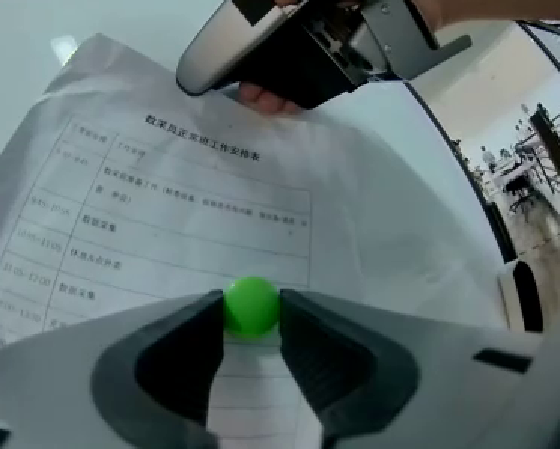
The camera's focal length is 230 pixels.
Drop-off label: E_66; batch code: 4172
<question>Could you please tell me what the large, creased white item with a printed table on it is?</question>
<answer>It is a sheet of paper.</answer>
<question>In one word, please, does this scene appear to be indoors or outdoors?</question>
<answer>Indoors</answer>
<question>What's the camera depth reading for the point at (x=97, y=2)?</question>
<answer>12.2 centimeters.</answer>
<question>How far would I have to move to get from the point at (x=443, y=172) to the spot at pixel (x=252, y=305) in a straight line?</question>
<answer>30.2 centimeters.</answer>
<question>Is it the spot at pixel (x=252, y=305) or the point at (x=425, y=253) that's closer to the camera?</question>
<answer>The spot at pixel (x=252, y=305).</answer>
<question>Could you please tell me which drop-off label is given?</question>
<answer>The drop-off label is E_66.</answer>
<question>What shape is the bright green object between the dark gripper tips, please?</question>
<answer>It looks round.</answer>
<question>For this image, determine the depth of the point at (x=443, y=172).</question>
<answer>27.2 centimeters.</answer>
